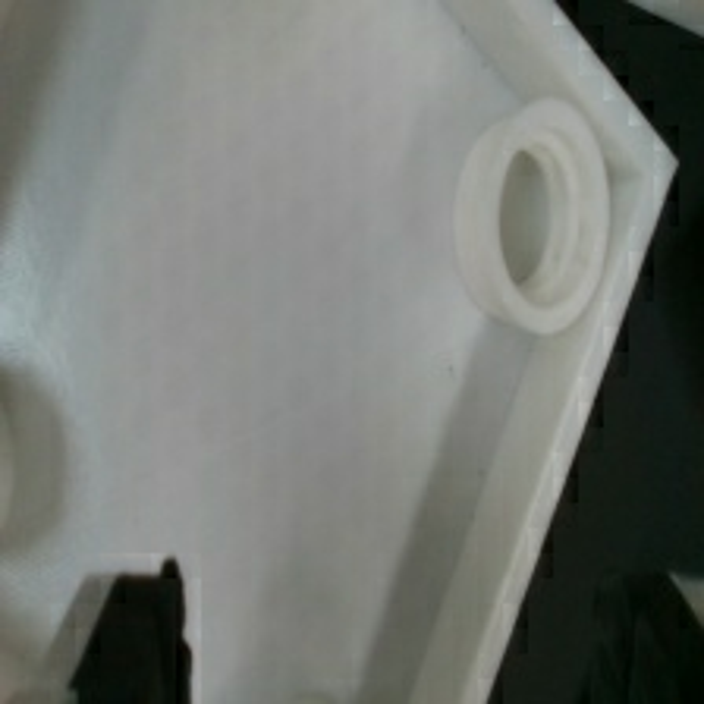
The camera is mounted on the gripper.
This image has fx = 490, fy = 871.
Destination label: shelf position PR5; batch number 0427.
Find the real distance, not the image one, between the spot located at 542,221 and the spot located at 284,315. [meters] Digits only.
0.077
Distance from the spot at pixel 319,605 to the spot at pixel 73,29 in meters? Digits only.
0.113
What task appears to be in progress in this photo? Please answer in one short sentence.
The gripper appears to be working on the assembly of a white panel-like piece with raised edges.
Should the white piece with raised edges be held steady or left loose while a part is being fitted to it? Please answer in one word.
Steady
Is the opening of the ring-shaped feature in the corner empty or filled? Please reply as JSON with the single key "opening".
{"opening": "empty"}
At what distance from the camera does the spot at pixel 48,510 appear in meters? Digits only.
0.138
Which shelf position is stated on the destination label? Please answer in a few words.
Shelf position PR5
Which one is closer up, the spot at pixel 617,165 or the spot at pixel 413,444?
spot at pixel 617,165
